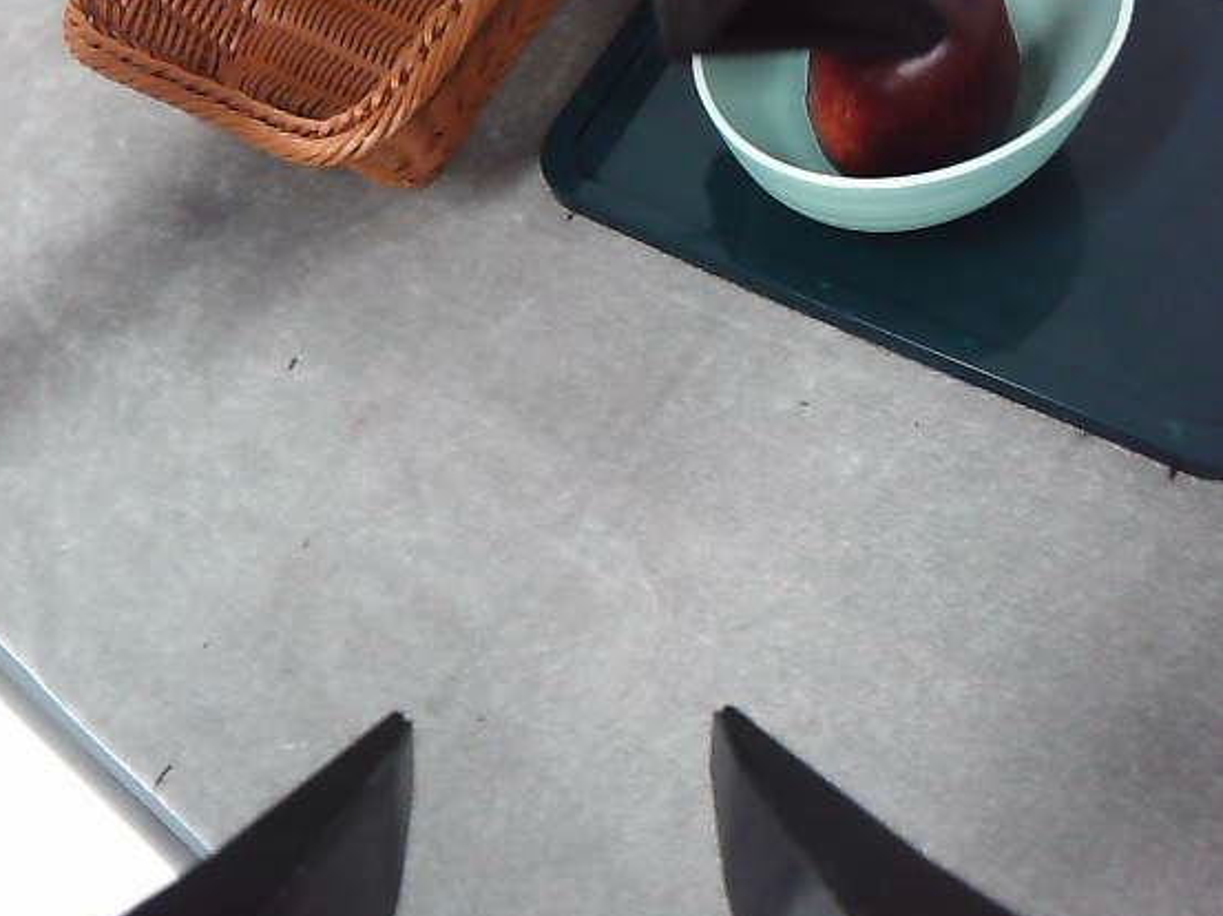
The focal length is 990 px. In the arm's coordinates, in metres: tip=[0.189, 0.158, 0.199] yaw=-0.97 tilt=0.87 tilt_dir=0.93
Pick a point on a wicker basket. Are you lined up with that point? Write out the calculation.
Wicker basket: at (390, 107)
Where the gripper would land if lowered vertically: (786, 869)
Error right in the picture ~ -0.099 m
Error up in the picture ~ 0.236 m
Picture right, in the arm's axes = (cos(yaw), sin(yaw)) = (cos(-0.97), sin(-0.97)) = (0.565, -0.825)
Picture up, in the arm's axes = (-sin(yaw), cos(yaw)) = (0.825, 0.565)
Move = error right * picture right + error up * picture up = -0.099 * (0.565, -0.825) + 0.236 * (0.825, 0.565) = (0.139, 0.215) m
Goal = tip + move = (0.189, 0.158) + (0.139, 0.215) = (0.328, 0.373) m
Length of the move = sqrt(0.139**2 + 0.215**2) = 0.256 m
Lined up (within 0.02 m)? 0.256 >= 0.02, so no
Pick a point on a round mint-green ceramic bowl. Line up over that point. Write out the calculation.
Round mint-green ceramic bowl: at (1067, 18)
Where the gripper would land if lowered vertically: (786, 869)
Error right in the picture ~ 0.107 m
Error up in the picture ~ 0.226 m
Picture right, in the arm's axes = (cos(yaw), sin(yaw)) = (cos(-0.97), sin(-0.97)) = (0.565, -0.825)
Picture up, in the arm's axes = (-sin(yaw), cos(yaw)) = (0.825, 0.565)
Move = error right * picture right + error up * picture up = 0.107 * (0.565, -0.825) + 0.226 * (0.825, 0.565) = (0.247, 0.039) m
Goal = tip + move = (0.189, 0.158) + (0.247, 0.039) = (0.436, 0.197) m
Length of the move = sqrt(0.247**2 + 0.039**2) = 0.250 m
Already lined up (within 0.02 m)? 0.250 >= 0.02, so no
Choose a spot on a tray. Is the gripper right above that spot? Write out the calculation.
Tray: at (1086, 297)
Where the gripper would land if lowered vertically: (786, 869)
Error right in the picture ~ 0.103 m
Error up in the picture ~ 0.157 m
Picture right, in the arm's axes = (cos(yaw), sin(yaw)) = (cos(-0.97), sin(-0.97)) = (0.565, -0.825)
Picture up, in the arm's axes = (-sin(yaw), cos(yaw)) = (0.825, 0.565)
Move = error right * picture right + error up * picture up = 0.103 * (0.565, -0.825) + 0.157 * (0.825, 0.565) = (0.188, 0.004) m
Goal = tip + move = (0.189, 0.158) + (0.188, 0.004) = (0.377, 0.162) m
Length of the move = sqrt(0.188**2 + 0.004**2) = 0.188 m
Lined up (within 0.02 m)? 0.188 >= 0.02, so no
